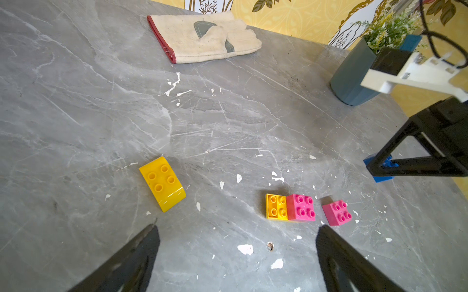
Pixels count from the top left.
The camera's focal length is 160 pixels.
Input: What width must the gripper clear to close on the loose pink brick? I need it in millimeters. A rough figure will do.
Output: 36 millimetres.
